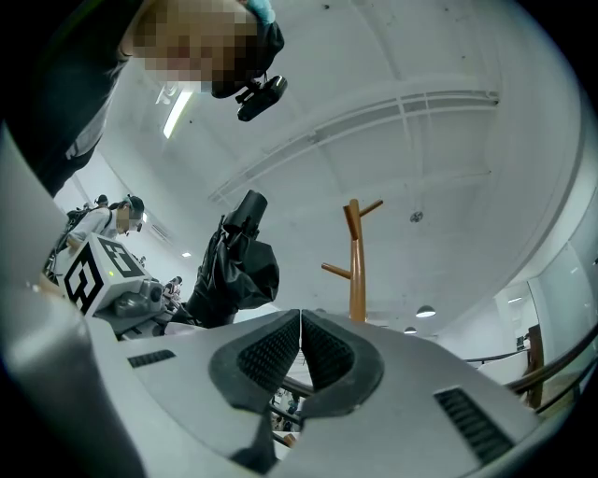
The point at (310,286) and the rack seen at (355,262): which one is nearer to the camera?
The rack seen at (355,262)
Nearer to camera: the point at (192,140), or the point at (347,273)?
The point at (347,273)
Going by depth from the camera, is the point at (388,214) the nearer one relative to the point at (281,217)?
Yes
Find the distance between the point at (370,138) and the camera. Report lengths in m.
About 1.64 meters
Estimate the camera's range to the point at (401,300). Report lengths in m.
About 4.25 meters
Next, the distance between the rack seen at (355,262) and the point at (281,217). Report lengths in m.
About 3.11 meters
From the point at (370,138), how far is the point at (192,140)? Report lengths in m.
About 3.27 meters
